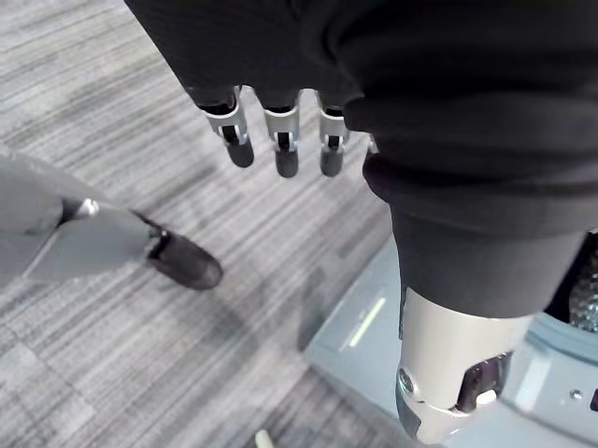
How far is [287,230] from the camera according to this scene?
59.4 centimetres

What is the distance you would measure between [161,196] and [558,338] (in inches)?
22.62

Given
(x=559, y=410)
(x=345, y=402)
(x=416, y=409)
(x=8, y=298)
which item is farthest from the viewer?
(x=345, y=402)

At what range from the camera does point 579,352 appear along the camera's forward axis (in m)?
0.232

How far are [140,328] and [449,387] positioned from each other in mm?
517

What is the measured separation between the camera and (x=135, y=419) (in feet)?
1.485

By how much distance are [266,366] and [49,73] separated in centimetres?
65.2

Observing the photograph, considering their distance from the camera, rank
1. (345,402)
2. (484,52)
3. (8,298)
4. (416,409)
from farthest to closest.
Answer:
(345,402)
(8,298)
(416,409)
(484,52)

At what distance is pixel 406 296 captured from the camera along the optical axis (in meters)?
0.081

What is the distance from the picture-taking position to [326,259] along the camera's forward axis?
0.622 metres

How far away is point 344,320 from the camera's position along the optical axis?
0.524 meters

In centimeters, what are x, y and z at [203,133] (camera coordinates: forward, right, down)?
(55.5, -20.2, -19.4)

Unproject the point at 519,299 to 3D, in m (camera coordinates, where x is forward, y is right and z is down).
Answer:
(0.063, 0.047, 0.015)

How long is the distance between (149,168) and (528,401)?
0.600 metres

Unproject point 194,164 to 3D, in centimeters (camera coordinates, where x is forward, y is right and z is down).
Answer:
(54.1, -21.3, -13.0)

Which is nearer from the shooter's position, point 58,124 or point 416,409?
point 416,409

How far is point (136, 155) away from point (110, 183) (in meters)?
0.066

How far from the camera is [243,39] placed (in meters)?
0.075

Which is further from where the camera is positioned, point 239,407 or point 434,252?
point 239,407

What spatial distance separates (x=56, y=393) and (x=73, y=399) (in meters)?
0.025

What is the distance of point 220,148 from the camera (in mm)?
563

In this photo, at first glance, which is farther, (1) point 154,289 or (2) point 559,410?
(1) point 154,289

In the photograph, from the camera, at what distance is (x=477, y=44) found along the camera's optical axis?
4.3cm
